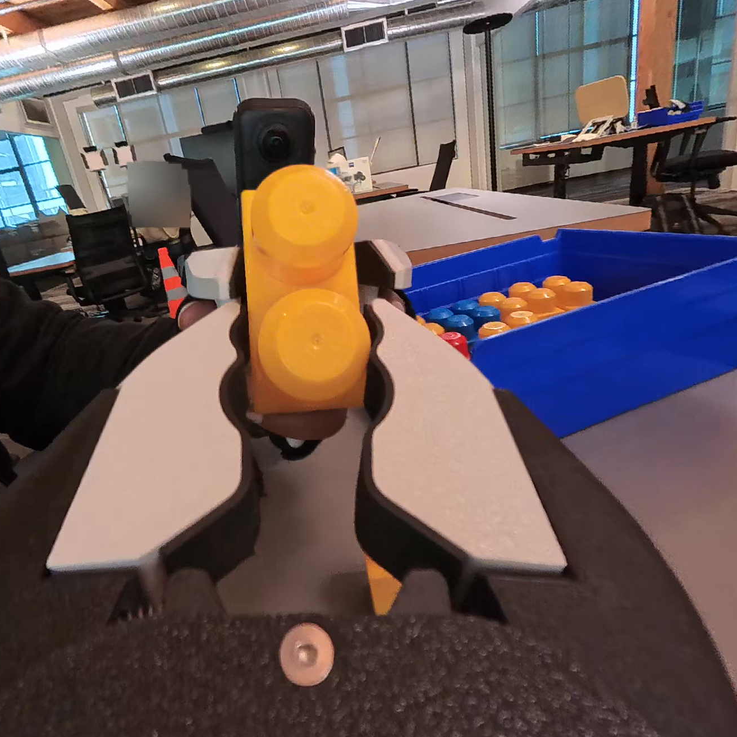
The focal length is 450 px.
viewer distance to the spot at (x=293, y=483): 338 mm
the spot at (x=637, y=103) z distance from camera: 3943 mm
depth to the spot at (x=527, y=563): 68 mm
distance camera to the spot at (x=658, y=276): 466 mm
